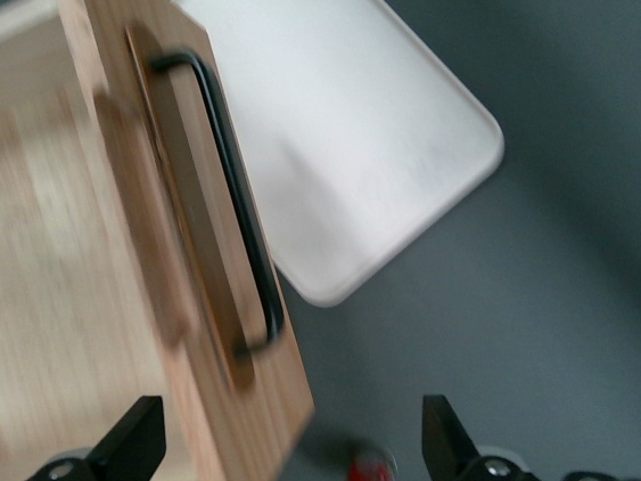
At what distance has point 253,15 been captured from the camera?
19.09 inches

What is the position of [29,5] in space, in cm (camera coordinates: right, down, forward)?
(-16.0, -12.9, 24.1)

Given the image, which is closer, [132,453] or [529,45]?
[132,453]

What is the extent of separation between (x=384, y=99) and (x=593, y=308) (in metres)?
0.296

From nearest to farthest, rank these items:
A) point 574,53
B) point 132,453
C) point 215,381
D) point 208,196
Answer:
point 132,453, point 215,381, point 208,196, point 574,53

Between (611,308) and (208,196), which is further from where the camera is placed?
(611,308)

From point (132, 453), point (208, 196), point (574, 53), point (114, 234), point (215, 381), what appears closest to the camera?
point (132, 453)

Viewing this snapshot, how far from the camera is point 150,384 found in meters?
0.317

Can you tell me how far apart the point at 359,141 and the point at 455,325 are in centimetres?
22.1

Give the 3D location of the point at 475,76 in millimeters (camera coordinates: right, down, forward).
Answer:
(152, -160, 434)

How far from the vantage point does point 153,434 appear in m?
0.131

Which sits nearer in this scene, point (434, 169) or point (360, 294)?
point (434, 169)

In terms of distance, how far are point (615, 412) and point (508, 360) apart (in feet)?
0.367

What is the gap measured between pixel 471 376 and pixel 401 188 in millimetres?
215

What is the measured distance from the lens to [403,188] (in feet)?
1.523

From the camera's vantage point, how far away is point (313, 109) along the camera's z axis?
0.479 m

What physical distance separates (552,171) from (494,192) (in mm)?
56

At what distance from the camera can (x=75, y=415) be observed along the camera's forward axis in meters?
0.336

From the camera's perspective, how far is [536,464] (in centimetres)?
45.8

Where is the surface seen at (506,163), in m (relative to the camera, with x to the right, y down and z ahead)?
(0.183, -0.076, 0.436)

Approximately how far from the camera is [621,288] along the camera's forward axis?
0.422m

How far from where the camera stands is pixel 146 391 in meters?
0.318

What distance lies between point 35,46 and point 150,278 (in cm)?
18.5
